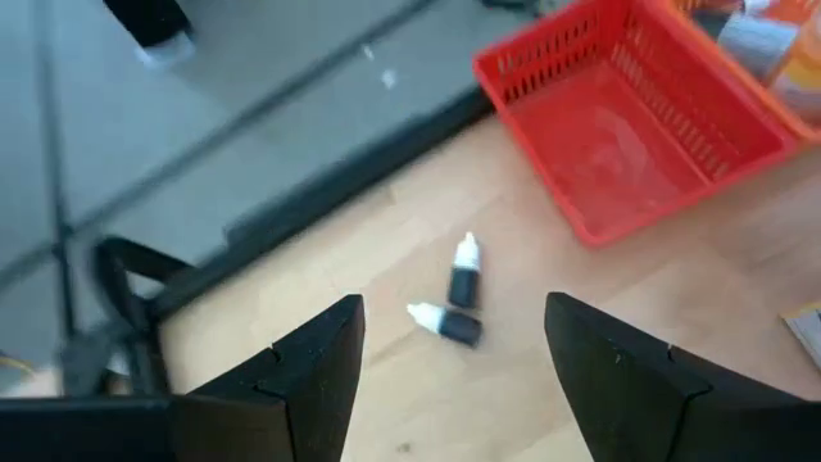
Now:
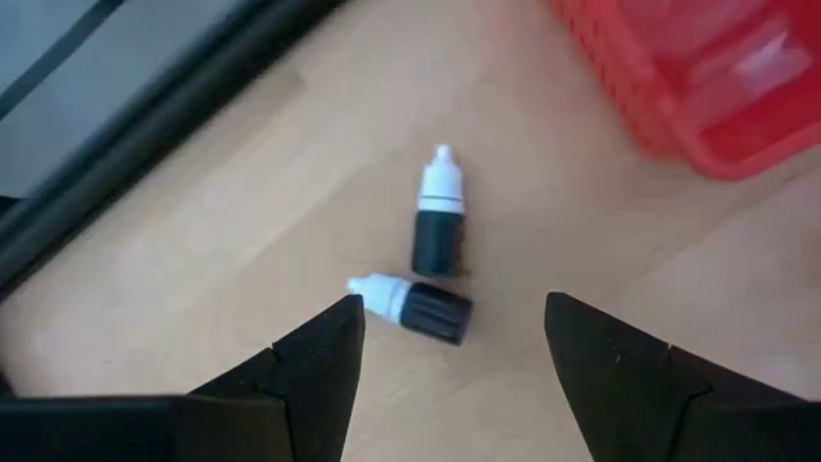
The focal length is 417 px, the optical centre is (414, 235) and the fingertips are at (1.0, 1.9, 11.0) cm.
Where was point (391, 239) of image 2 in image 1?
[435, 286]
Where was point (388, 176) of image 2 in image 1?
[436, 250]
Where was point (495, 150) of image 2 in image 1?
[499, 240]
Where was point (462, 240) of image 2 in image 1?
[479, 287]
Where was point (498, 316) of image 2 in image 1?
[499, 335]
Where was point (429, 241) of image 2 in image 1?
[459, 285]
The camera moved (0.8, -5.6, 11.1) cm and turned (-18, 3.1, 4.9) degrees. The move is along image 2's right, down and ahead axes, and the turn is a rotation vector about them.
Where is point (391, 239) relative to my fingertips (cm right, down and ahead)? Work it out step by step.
In image 1: (435, 286)
Lens distortion: small
Without the rotation = (435, 286) rotated by (18, -3.1, -4.9) degrees = (411, 153)
Parallax in y = 153 - 239 = -86 px
Pixels from centre = 153 - 235 = -82 px
Depth = (focal length * move down - pixels from centre * move ahead) / parallax = (417 * (-5.6) - (-82) * 11.1) / (-86) = (-2335.2 - (-910.2)) / (-86) = -1425 / (-86) = 16.6 cm
Right of the camera = (x - centre x) * depth / focal length = (391 - 414) * 16.6 / 417 = -0.9 cm
Down from the camera = (y - centre y) * depth / focal length = (239 - 235) * 16.6 / 417 = 0.2 cm
Offset = (right, down, depth) - fingertips = (-0.9, 0.2, 16.6) - (1.0, 1.9, 11.0) = (-1.9, -1.7, 5.6) cm
Between the fingers? no
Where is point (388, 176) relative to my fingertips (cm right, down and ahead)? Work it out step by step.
In image 1: (436, 250)
Lens distortion: small
Without the rotation = (436, 250) rotated by (18, -3.1, -4.9) degrees = (409, 115)
Parallax in y = 115 - 176 = -61 px
Pixels from centre = 115 - 235 = -120 px
Depth = (focal length * move down - pixels from centre * move ahead) / parallax = (417 * (-5.6) - (-120) * 11.1) / (-61) = (-2335.2 - (-1332)) / (-61) = -1003.2 / (-61) = 16.4 cm
Right of the camera = (x - centre x) * depth / focal length = (388 - 414) * 16.4 / 417 = -1.0 cm
Down from the camera = (y - centre y) * depth / focal length = (176 - 235) * 16.4 / 417 = -2.3 cm
Offset = (right, down, depth) - fingertips = (-1.0, -2.3, 16.4) - (1.0, 1.9, 11.0) = (-2.0, -4.2, 5.4) cm
Between the fingers? no
